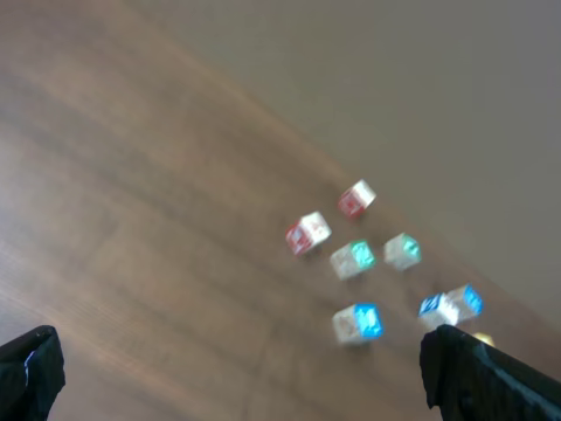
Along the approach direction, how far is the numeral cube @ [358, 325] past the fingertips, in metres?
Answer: 0.208
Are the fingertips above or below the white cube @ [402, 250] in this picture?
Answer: Below
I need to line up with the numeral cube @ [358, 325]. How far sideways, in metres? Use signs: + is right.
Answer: +0.104
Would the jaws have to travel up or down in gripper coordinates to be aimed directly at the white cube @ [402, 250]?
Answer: down
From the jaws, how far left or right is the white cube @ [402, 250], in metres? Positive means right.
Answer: +0.193
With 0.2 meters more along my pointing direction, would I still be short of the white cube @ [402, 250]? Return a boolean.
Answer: True
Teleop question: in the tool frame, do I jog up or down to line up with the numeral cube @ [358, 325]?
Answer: down
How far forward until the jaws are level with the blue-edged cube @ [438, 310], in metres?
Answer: 0.282
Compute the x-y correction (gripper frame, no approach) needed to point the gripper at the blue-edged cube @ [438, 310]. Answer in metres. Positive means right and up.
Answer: [+0.225, -0.231]
